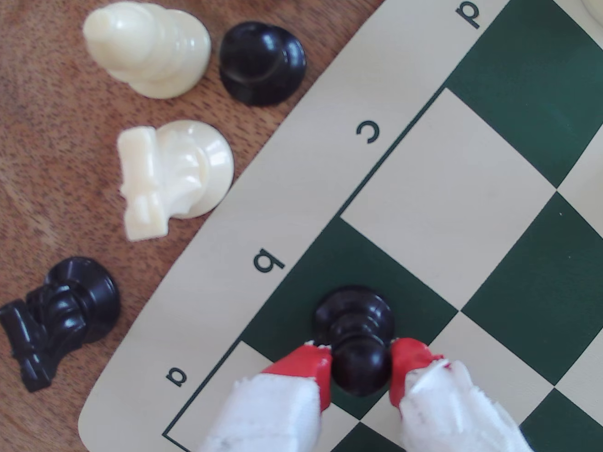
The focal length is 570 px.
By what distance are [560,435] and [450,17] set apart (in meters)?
0.113

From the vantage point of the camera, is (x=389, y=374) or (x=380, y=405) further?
(x=380, y=405)

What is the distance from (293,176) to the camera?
122mm

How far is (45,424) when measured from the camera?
0.454ft

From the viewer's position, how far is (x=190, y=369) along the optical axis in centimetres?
13.1

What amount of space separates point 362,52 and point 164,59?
0.142ft

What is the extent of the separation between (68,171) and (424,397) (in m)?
0.094

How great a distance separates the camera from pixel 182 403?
5.26 inches

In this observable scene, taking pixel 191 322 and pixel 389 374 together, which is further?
pixel 191 322

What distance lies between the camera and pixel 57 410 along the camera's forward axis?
13.7 centimetres

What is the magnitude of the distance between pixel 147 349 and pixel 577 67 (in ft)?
0.406

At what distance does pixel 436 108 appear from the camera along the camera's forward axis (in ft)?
0.388

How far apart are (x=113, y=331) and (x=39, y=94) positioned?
6.2cm

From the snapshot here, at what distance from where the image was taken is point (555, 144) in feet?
0.389

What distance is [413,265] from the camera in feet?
0.409

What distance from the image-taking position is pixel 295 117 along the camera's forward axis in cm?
12.0

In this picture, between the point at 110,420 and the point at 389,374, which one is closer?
the point at 389,374

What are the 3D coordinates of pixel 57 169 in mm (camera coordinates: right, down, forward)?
(-59, -14, 124)

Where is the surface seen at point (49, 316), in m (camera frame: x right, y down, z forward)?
(-0.053, 0.018, 0.105)

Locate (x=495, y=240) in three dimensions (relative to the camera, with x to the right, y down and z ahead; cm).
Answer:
(4.4, 0.3, 12.3)

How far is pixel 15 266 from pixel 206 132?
6.4 centimetres
